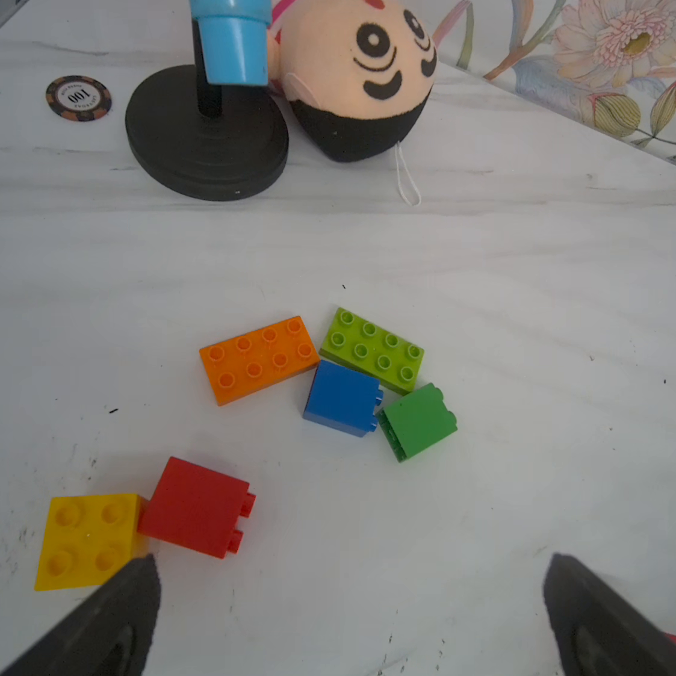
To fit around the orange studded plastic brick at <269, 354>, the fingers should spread 32 millimeters.
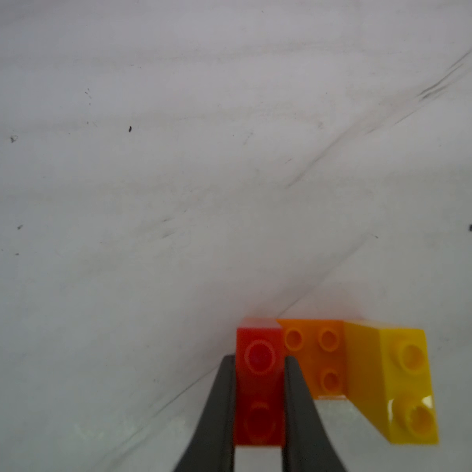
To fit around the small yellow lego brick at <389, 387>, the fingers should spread 31 millimeters.
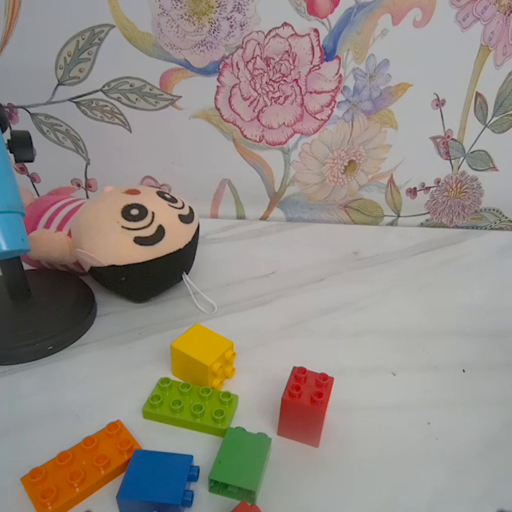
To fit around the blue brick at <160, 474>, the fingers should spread 38 millimeters.
